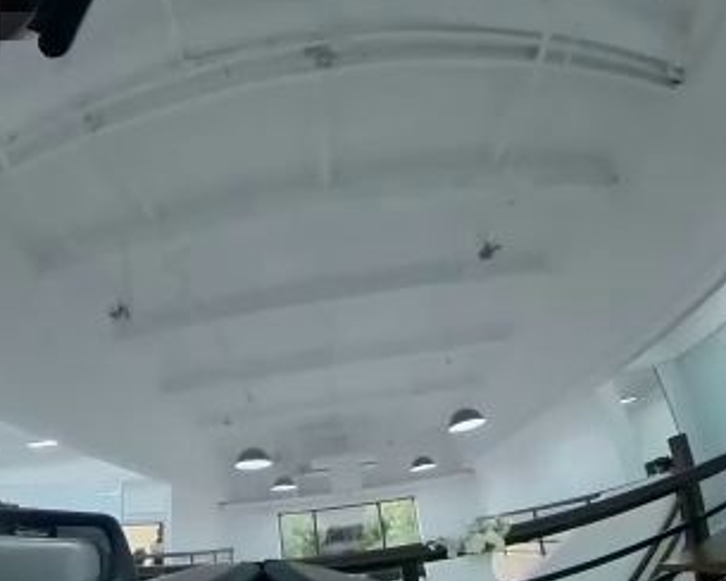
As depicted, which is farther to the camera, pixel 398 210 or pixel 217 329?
pixel 217 329

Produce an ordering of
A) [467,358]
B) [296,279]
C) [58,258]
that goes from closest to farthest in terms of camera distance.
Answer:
[58,258], [296,279], [467,358]

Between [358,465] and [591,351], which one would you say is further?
[358,465]

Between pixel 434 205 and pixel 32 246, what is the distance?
3663 mm

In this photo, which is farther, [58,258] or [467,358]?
[467,358]

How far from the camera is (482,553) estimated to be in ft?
2.605

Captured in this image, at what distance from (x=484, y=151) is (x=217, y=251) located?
8.299ft

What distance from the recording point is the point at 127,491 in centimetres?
451.5

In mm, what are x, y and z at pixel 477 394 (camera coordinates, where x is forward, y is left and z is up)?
(6806, -2263, -1909)

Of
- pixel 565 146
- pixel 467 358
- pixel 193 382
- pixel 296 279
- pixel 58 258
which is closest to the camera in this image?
pixel 58 258

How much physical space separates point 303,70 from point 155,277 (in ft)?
7.859

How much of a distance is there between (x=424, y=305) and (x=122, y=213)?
3618 mm

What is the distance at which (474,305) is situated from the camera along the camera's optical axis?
4.972 metres

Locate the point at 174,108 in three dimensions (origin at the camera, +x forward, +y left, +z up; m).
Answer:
(1.976, 1.073, 1.177)

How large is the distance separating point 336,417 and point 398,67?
5.703 metres

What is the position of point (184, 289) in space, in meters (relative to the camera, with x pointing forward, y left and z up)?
(3.537, 1.878, 0.076)

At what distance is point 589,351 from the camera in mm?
4126

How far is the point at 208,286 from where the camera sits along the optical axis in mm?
3643

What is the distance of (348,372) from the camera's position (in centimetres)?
541.3

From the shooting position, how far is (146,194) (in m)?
2.504

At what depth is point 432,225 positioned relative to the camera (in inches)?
147.31

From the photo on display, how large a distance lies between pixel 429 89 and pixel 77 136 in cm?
235.2

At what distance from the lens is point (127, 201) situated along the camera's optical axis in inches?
97.31
